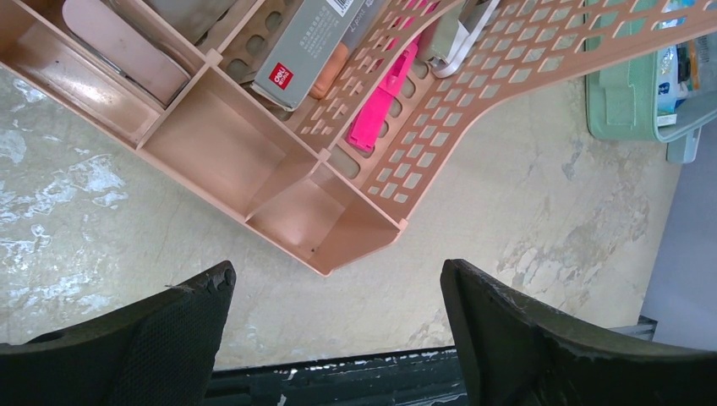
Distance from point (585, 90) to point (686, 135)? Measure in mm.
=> Close to 270 mm.
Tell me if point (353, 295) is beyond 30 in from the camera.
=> No
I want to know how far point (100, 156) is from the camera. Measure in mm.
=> About 240 mm.
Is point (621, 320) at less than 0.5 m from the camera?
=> No
